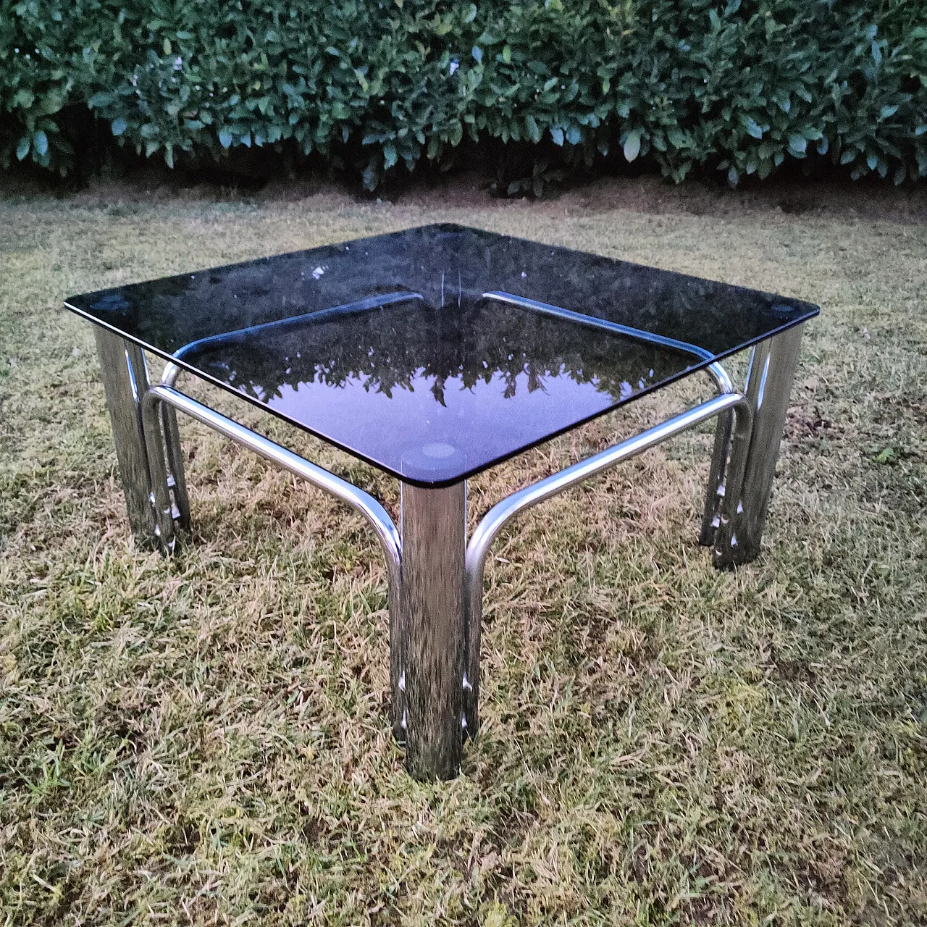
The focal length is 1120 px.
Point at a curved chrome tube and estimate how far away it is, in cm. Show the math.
Location: (555, 489)
Opposite edges: (463, 605), (725, 374)
Size in the image = sqrt((725 - 463)^2 + (605 - 374)^2) = 349 px
Actual size ≈ 46.6 cm
Depth = focal length * actual size / size in the image = 1120 * 46.6 / 349 = 149.5 cm
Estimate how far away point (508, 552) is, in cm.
204.1
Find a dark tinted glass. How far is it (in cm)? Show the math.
Location: (439, 337)
Opposite edges: (66, 303), (811, 314)
Size in the image = sqrt((811 - 66)^2 + (314 - 303)^2) = 745 px
Actual size ≈ 116.9 cm
Depth = focal length * actual size / size in the image = 1120 * 116.9 / 745 = 175.7 cm
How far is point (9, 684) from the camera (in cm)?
168.7
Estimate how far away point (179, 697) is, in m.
1.68
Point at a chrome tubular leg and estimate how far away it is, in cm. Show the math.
Location: (430, 629)
Opposite edges: (430, 777), (433, 490)
Size in the image = sqrt((433 - 430)^2 + (777 - 490)^2) = 287 px
Actual size ≈ 36.8 cm
Depth = focal length * actual size / size in the image = 1120 * 36.8 / 287 = 143.6 cm
